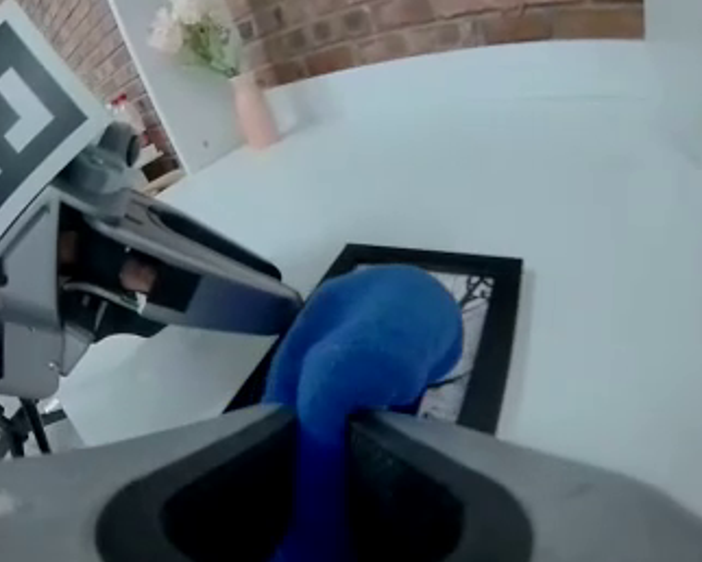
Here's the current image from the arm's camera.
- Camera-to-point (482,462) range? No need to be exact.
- Approx. 3 inches.
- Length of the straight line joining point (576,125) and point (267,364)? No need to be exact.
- Approx. 16 inches.
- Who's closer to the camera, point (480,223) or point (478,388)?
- Point (478,388).
